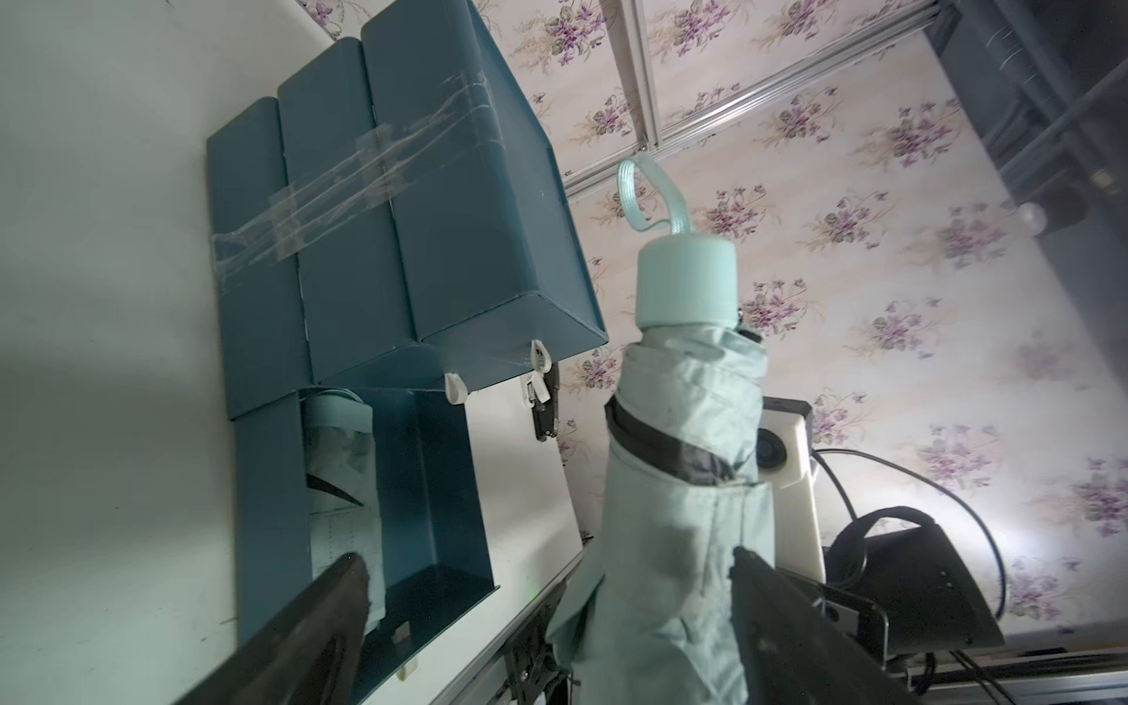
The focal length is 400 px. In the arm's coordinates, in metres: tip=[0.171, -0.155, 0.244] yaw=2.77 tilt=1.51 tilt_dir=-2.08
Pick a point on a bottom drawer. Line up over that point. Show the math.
Bottom drawer: at (439, 477)
Going straight down, the gripper lands: left of the image
Gap right in the image ~ 0.168 m
Gap up in the image ~ 0.208 m
Image right, in the arm's axes = (cos(yaw), sin(yaw)) = (cos(2.77), sin(2.77)) = (-0.932, 0.363)
Image up, in the arm's axes = (-sin(yaw), cos(yaw)) = (-0.363, -0.932)
Move = gap right * image right + gap up * image up = 0.168 * (-0.932, 0.363) + 0.208 * (-0.363, -0.932) = (-0.232, -0.133) m
Goal = tip + move = (0.171, -0.155) + (-0.232, -0.133) = (-0.061, -0.288) m
Distance to move = sqrt((-0.232)**2 + (-0.133)**2) = 0.267 m
Lined up already (within 0.02 m)? 0.267 >= 0.02, so no
